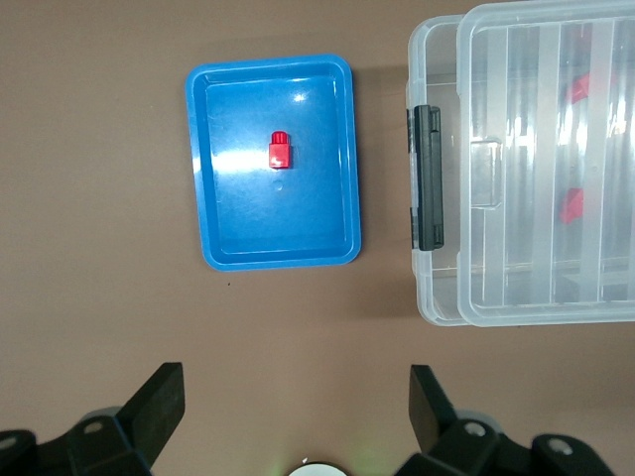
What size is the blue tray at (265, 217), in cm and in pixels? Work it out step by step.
True size ≈ 32.8 cm
Edges: (267, 60), (279, 267)
Size in the image = √((279 - 267)² + (267 - 60)²) = 207 px
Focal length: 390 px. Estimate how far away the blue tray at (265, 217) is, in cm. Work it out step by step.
Distance = focal length · true size / size in the image = 390 · 32.8 / 207 = 61.8 cm
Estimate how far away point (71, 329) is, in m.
0.690
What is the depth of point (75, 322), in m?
0.688
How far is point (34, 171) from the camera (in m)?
0.651
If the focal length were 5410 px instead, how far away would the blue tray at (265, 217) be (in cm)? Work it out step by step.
Distance = focal length · true size / size in the image = 5410 · 32.8 / 207 = 857.2 cm
